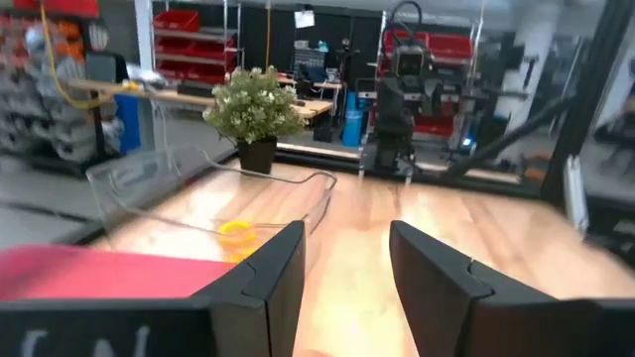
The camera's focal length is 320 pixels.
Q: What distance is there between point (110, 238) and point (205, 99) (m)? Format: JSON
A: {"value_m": 1.91}
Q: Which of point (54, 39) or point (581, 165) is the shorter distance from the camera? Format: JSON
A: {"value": "point (581, 165)"}
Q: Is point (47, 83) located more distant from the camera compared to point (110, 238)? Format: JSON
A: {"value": true}
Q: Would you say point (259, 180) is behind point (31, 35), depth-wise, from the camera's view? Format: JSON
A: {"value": false}
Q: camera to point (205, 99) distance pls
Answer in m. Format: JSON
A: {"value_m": 2.13}
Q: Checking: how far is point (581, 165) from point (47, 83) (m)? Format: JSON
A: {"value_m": 3.21}
